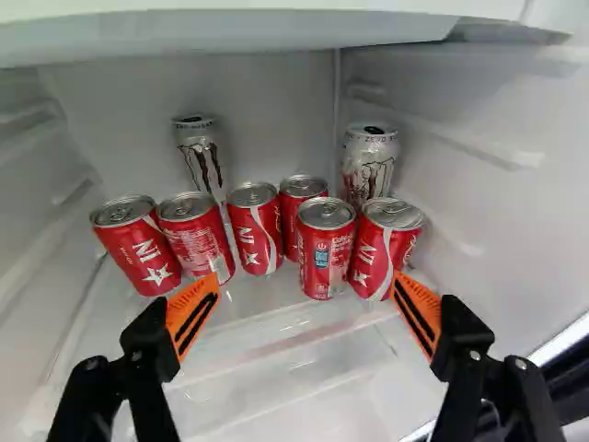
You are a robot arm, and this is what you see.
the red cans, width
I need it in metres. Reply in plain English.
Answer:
Measured across, the red cans comes to 0.051 meters.
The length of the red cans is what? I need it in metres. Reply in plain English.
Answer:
Taking its longest dimension, the red cans measures about 0.110 meters.
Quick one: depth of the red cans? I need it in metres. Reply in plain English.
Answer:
The z-distance from the camera to the red cans is 0.232 meters.
